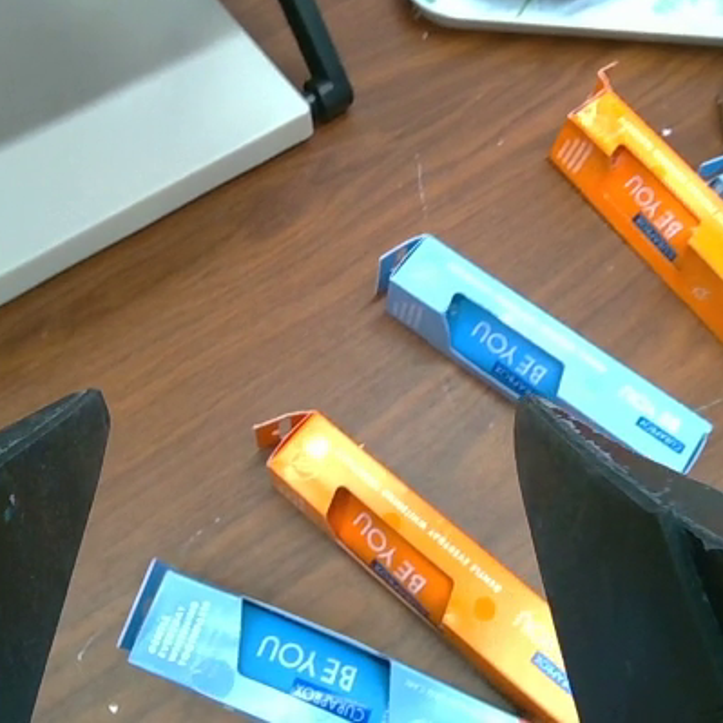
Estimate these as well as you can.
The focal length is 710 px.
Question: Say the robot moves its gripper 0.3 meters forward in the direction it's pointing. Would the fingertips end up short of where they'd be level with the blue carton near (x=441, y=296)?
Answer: nope

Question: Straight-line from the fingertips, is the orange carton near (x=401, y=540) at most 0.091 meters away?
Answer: nope

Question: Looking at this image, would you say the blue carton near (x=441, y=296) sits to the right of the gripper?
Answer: yep

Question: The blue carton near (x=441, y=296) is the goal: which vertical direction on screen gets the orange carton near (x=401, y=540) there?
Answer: up

